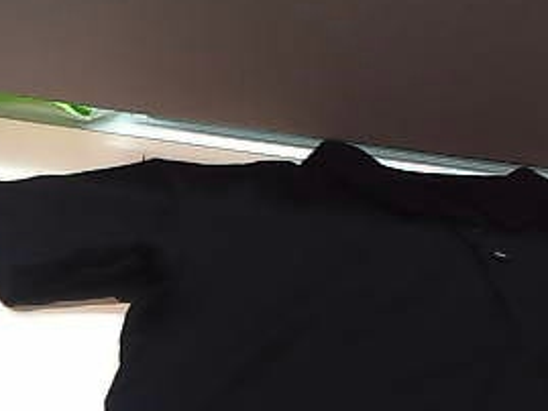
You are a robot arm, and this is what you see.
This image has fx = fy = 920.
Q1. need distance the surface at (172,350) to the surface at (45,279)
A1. 9.1 centimeters

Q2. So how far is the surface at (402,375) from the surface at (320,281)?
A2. 9.8 centimeters

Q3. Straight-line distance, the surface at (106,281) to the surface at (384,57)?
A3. 32.6 centimeters

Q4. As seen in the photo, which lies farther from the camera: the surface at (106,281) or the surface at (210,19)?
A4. The surface at (210,19)

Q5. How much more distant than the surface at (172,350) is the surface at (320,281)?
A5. 10.2 centimeters

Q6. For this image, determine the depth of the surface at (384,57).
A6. 73.7 centimeters

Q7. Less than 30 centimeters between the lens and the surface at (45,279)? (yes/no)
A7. No

